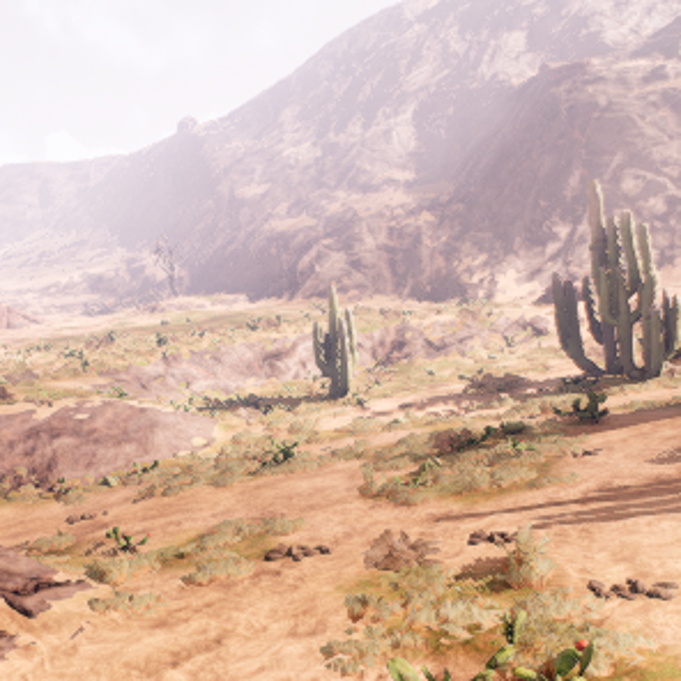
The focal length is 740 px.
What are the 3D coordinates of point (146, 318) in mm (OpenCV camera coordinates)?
(-15549, -1703, 57901)

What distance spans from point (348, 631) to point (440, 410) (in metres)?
15.7

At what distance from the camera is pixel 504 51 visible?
3471 inches

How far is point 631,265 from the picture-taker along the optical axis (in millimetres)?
22940

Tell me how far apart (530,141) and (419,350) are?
36093mm

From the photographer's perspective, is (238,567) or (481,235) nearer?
(238,567)

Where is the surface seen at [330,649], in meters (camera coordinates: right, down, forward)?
(-0.07, 2.52, 5.79)

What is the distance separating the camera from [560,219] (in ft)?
188

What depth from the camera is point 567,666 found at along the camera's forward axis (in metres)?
4.83

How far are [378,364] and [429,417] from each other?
629 inches

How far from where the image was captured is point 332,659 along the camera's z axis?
5.69 m

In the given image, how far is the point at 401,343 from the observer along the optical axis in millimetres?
37065

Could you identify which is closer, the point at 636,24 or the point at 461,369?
the point at 461,369

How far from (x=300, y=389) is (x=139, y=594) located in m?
25.0

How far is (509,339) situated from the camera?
1436 inches

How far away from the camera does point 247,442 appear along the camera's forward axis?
20.7 metres

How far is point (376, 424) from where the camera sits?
65.3 feet

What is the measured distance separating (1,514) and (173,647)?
10.7m

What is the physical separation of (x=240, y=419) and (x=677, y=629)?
64.6 ft

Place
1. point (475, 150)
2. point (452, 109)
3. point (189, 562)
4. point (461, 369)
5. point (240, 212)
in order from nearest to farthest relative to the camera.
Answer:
point (189, 562)
point (461, 369)
point (475, 150)
point (240, 212)
point (452, 109)

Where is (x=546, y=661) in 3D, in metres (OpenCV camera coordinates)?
(1.42, 2.27, 5.28)

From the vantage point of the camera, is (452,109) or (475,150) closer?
(475,150)

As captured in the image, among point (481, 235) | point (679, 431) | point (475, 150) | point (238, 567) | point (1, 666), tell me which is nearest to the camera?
point (1, 666)
